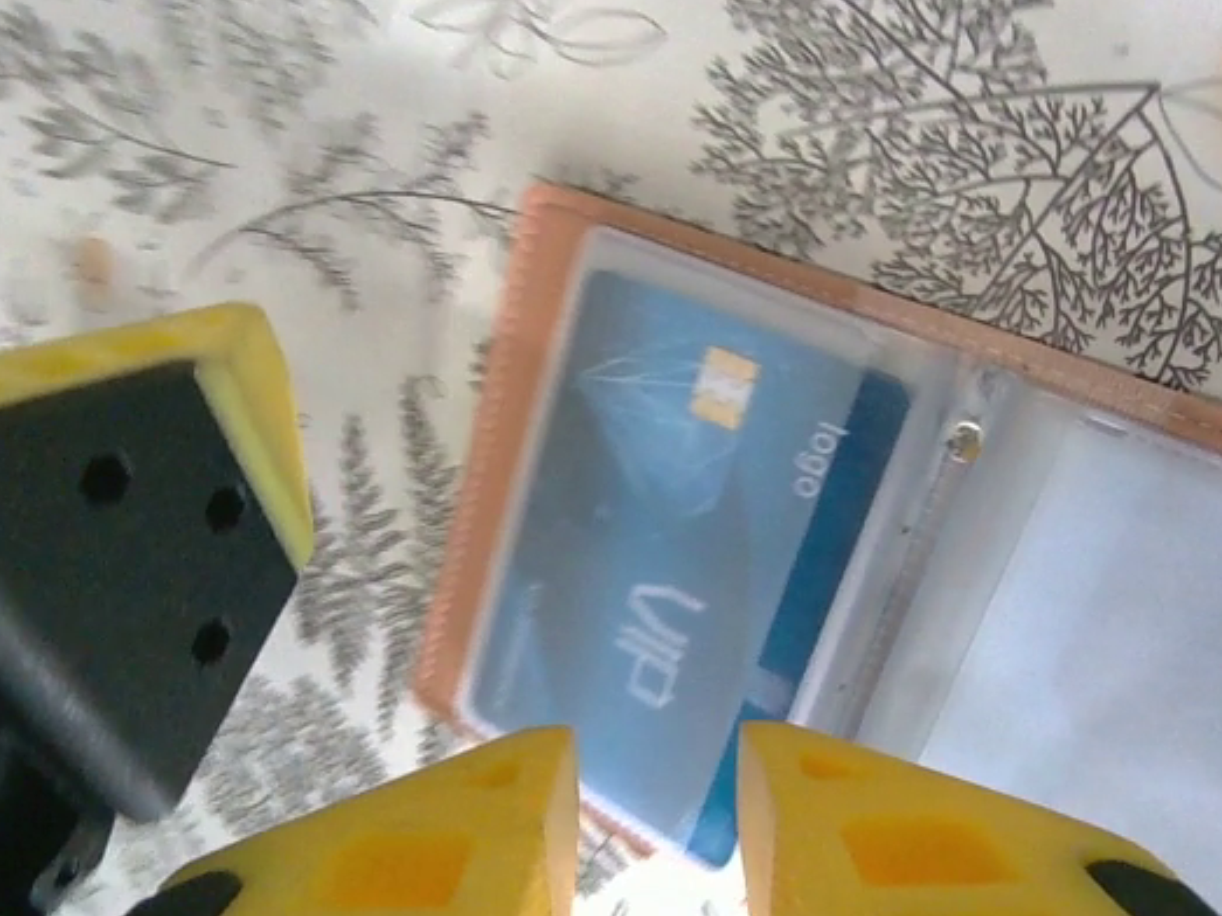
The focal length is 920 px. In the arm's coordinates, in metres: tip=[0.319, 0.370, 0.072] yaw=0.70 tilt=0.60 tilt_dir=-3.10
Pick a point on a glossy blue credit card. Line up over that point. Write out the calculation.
Glossy blue credit card: at (711, 461)
Spot straight below the gripper: (808, 634)
Offset right in the image ≈ -0.014 m
Offset up in the image ≈ 0.025 m
Image right, in the arm's axes = (cos(yaw), sin(yaw)) = (cos(0.70), sin(0.70)) = (0.765, 0.644)
Image up, in the arm's axes = (-sin(yaw), cos(yaw)) = (-0.644, 0.765)
Move = offset right × image right + offset up × image up = -0.014 × (0.765, 0.644) + 0.025 × (-0.644, 0.765) = (-0.027, 0.010) m
New position = tip + move = (0.319, 0.370) + (-0.027, 0.010) = (0.292, 0.380) m
Distance to move = √((-0.027)² + 0.010²) = 0.029 m
Lined up to begin with (within 0.02 m)? 0.029 ≥ 0.02, so no
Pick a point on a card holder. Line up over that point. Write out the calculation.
Card holder: at (1064, 583)
Spot straight below the gripper: (808, 634)
Offset right in the image ≈ 0.035 m
Offset up in the image ≈ 0.009 m
Image right, in the arm's axes = (cos(yaw), sin(yaw)) = (cos(0.70), sin(0.70)) = (0.765, 0.644)
Image up, in the arm's axes = (-sin(yaw), cos(yaw)) = (-0.644, 0.765)
Move = offset right × image right + offset up × image up = 0.035 × (0.765, 0.644) + 0.009 × (-0.644, 0.765) = (0.021, 0.029) m
New position = tip + move = (0.319, 0.370) + (0.021, 0.029) = (0.340, 0.399) m
Distance to move = √(0.021² + 0.029²) = 0.036 m
Lined up to begin with (within 0.02 m)? 0.036 ≥ 0.02, so no
